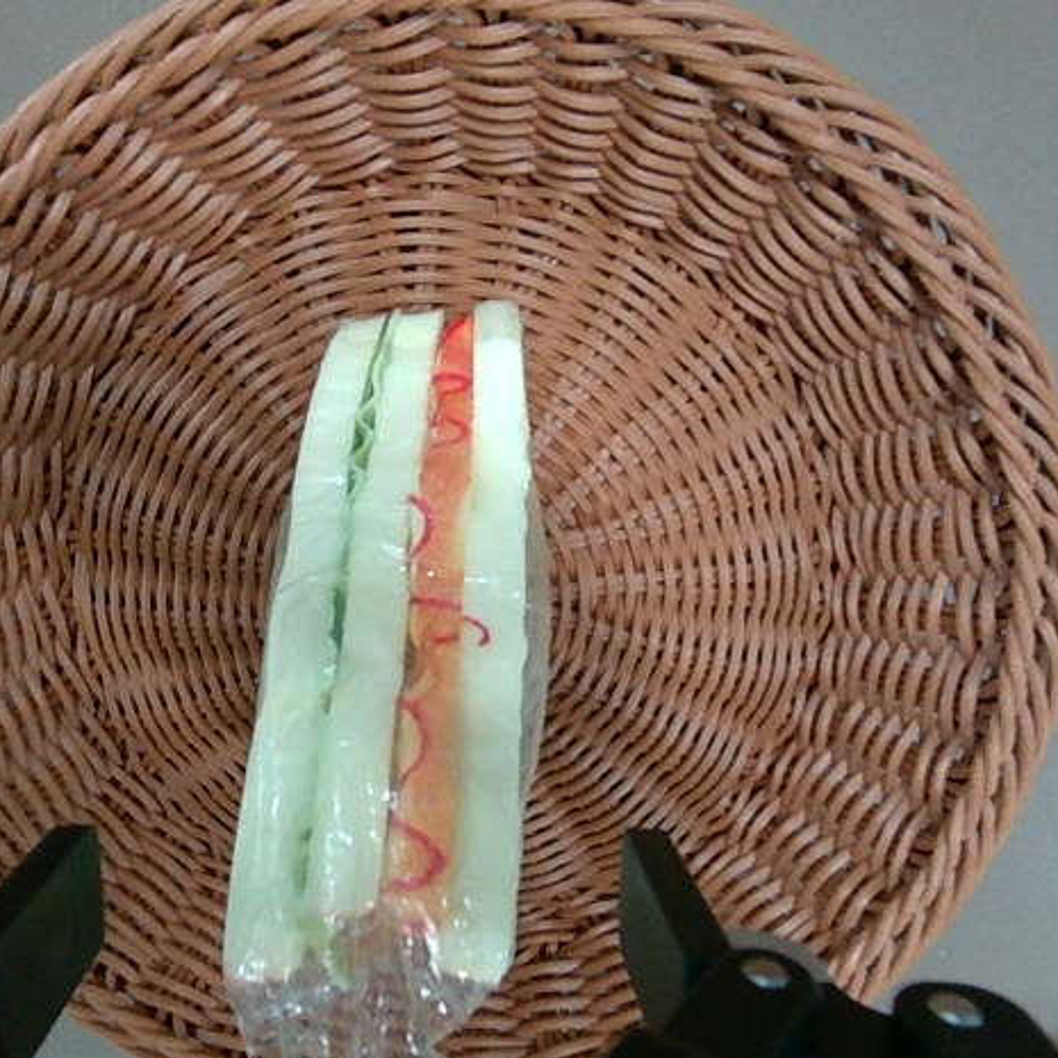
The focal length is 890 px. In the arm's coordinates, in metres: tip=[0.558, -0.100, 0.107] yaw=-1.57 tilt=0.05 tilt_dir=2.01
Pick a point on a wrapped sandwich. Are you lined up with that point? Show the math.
Wrapped sandwich: pixel (394, 706)
Spot straight below the gripper: (368, 840)
Gap right in the image ≈ 0.006 m
Gap up in the image ≈ 0.027 m
Image right, in the arm's axes = (cos(yaw), sin(yaw)) = (cos(-1.57), sin(-1.57)) = (0.001, -1.000)
Image up, in the arm's axes = (-sin(yaw), cos(yaw)) = (1.000, 0.001)
Move = gap right × image right + gap up × image up = 0.006 × (0.001, -1.000) + 0.027 × (1.000, 0.001) = (0.027, -0.006) m
New position = tip + move = (0.558, -0.100) + (0.027, -0.006) = (0.585, -0.106) m
Length of the move = √(0.027² + (-0.006)²) = 0.028 m
Lined up (within 0.02 m)? 0.028 ≥ 0.02, so no
